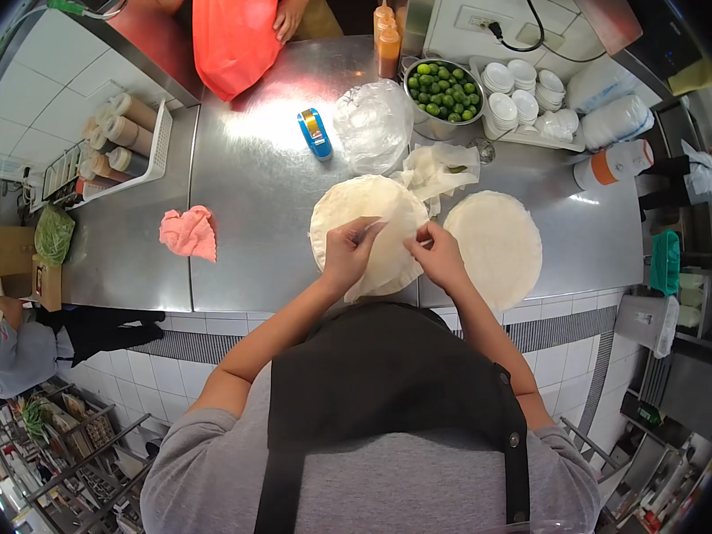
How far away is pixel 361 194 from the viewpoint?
0.570m

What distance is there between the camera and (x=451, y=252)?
0.415 meters

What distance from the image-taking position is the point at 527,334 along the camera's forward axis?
1640 millimetres

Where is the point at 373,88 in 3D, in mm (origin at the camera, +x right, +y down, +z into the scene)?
(44, -410, 533)

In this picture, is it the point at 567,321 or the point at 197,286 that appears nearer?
the point at 197,286

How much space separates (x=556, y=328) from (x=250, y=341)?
85.23 inches

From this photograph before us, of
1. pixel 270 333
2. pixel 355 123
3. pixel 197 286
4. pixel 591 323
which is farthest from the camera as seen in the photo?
pixel 591 323

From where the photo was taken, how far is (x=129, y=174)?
49.2cm

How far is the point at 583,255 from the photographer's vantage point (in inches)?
22.09

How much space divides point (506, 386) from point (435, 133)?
541 mm

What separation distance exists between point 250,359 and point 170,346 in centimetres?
175.9

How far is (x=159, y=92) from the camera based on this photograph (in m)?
0.499

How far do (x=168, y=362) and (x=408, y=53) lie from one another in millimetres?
2220

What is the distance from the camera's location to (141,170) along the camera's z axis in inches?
19.31

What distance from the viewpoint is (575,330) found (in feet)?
4.963

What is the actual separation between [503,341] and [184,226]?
694 millimetres

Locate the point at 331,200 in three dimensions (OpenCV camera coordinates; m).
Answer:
(-0.051, -0.141, 0.570)

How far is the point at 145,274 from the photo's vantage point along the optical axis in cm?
61.4

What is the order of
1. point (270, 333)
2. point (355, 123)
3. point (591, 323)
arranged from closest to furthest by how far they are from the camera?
point (270, 333), point (355, 123), point (591, 323)

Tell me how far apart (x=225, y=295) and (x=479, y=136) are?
727mm

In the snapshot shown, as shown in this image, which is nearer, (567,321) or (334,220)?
(334,220)

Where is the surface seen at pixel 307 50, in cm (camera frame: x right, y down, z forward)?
(-12.8, -60.1, 57.6)

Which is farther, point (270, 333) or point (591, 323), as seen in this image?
point (591, 323)
